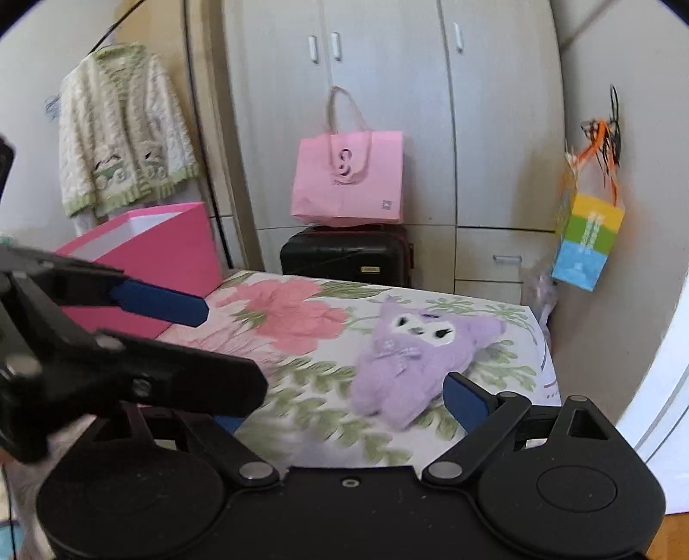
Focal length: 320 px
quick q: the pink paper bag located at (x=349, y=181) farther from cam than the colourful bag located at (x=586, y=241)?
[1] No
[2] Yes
2
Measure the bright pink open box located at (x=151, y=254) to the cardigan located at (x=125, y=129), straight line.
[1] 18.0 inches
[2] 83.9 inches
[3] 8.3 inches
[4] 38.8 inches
4
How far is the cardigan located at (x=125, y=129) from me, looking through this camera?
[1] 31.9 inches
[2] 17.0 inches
1
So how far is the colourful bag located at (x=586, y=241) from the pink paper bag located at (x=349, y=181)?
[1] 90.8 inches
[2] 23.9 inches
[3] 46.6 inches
2
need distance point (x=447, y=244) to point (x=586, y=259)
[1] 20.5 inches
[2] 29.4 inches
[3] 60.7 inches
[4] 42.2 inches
1
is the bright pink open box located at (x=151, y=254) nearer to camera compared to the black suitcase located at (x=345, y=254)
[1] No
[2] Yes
2
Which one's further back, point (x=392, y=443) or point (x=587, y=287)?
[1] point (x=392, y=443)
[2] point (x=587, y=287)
2
